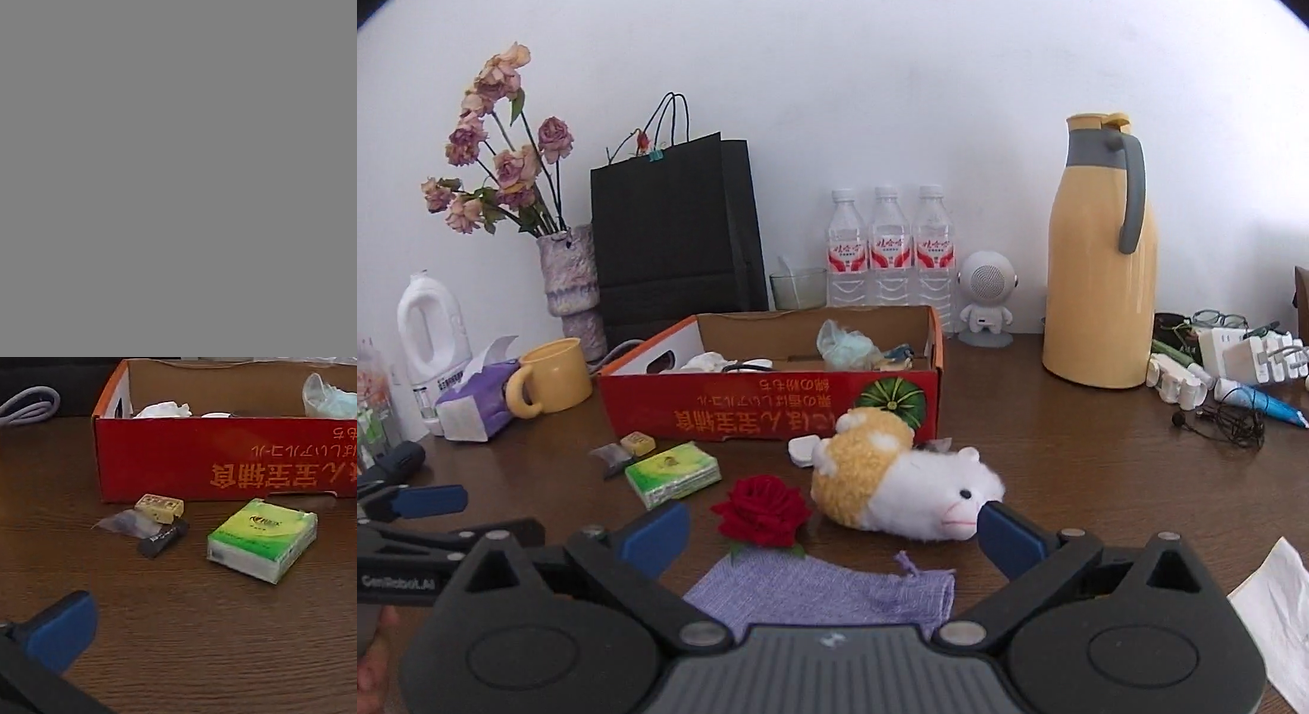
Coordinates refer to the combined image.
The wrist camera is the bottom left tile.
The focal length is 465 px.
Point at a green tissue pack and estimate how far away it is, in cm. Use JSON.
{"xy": [262, 541], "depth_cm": 28.7}
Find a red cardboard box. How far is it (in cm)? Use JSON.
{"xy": [285, 456], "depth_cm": 36.1}
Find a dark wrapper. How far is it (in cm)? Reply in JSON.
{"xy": [161, 538], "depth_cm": 31.0}
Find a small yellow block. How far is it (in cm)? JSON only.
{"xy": [159, 507], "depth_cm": 33.7}
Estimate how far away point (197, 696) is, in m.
0.20
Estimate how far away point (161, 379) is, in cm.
54.4
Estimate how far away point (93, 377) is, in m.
0.55
